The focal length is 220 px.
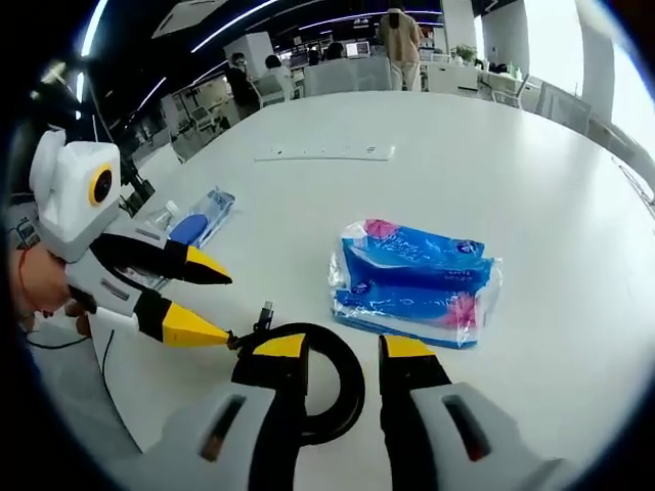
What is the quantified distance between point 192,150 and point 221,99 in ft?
4.07

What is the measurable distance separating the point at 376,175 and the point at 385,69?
847 millimetres

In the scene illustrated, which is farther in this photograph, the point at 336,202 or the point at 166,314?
the point at 336,202

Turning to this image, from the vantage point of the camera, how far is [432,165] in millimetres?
299

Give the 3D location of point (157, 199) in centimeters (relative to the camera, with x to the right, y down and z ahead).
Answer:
(-55.3, -11.9, 47.8)

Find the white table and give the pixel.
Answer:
[532, 174]

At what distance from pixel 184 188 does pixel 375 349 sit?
57.0cm

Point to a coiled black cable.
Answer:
(333, 383)

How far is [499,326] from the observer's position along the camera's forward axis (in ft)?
0.45

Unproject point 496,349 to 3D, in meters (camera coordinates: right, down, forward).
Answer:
(0.131, 0.091, 0.125)

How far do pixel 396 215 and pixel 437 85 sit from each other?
2905 mm

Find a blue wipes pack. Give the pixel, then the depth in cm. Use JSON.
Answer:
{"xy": [205, 220], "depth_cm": 29.7}

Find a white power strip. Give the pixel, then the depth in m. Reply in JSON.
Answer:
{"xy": [325, 152], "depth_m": 0.382}

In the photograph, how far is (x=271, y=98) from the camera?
2363 millimetres

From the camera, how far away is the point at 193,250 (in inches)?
6.19

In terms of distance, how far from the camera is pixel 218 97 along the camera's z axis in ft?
12.85

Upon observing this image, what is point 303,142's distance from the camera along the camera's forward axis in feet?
1.44

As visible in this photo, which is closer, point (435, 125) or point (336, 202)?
point (336, 202)

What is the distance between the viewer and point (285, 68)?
2.16m

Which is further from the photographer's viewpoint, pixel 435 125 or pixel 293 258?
pixel 435 125

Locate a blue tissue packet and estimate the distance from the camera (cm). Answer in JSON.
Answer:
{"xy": [415, 281], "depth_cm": 16.4}

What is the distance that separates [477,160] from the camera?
0.967 ft
